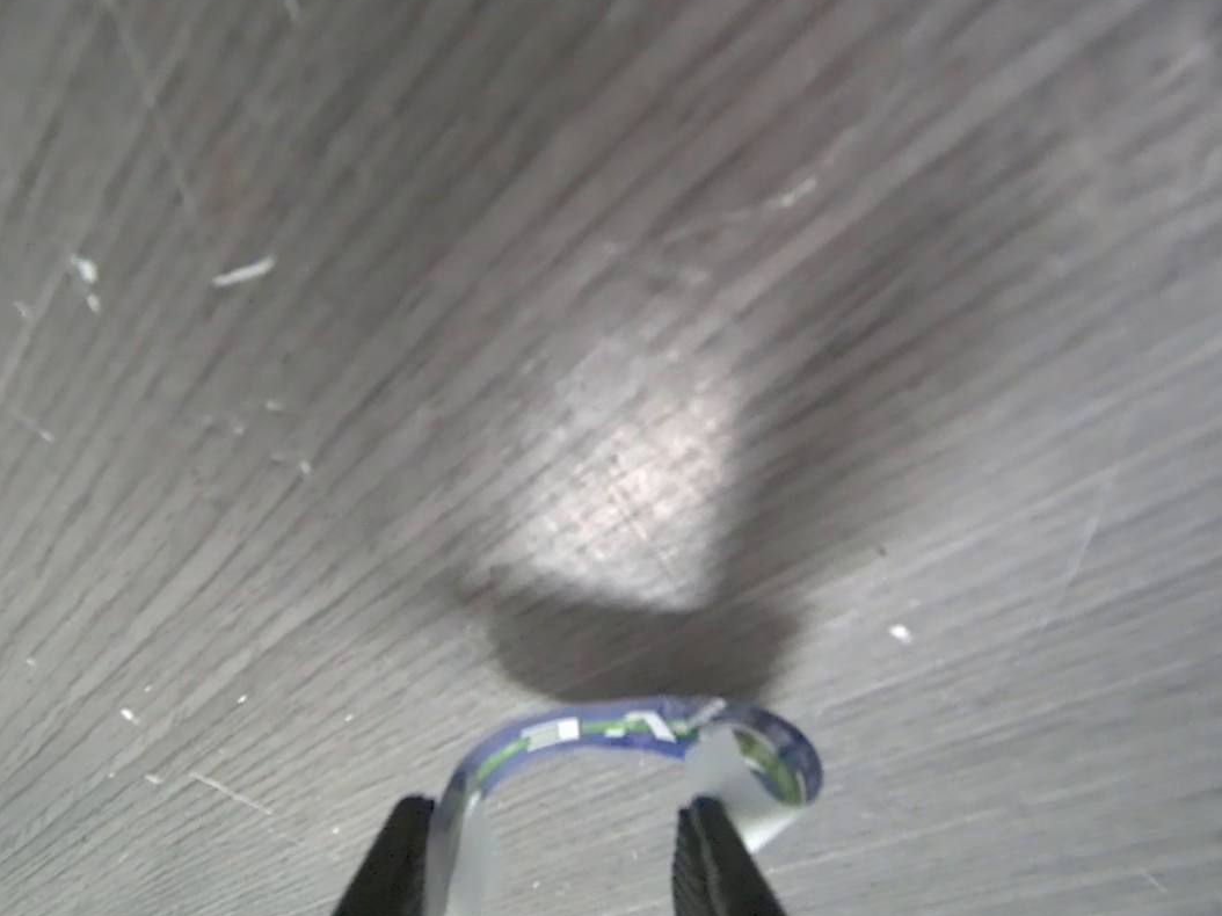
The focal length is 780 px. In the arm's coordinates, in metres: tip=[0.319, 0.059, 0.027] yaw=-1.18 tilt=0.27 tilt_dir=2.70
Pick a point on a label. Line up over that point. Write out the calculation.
Label: at (618, 728)
Spot straight below the gripper: (600, 736)
Offset right in the picture: about 0.003 m
Offset up in the picture: about 0.001 m
Picture right, in the arm's axes = (cos(yaw), sin(yaw)) = (cos(-1.18), sin(-1.18)) = (0.381, -0.925)
Picture up, in the arm's axes = (-sin(yaw), cos(yaw)) = (0.925, 0.381)
Move = offset right * picture right + offset up * picture up = 0.003 * (0.381, -0.925) + 0.001 * (0.925, 0.381) = (0.002, -0.002) m
New position = tip + move = (0.319, 0.059) + (0.002, -0.002) = (0.321, 0.057) m
Distance to move = sqrt(0.002^2 + (-0.002)^2) = 0.003 m
Lined up before the move (within 0.02 m)? 0.003 < 0.02, so yes
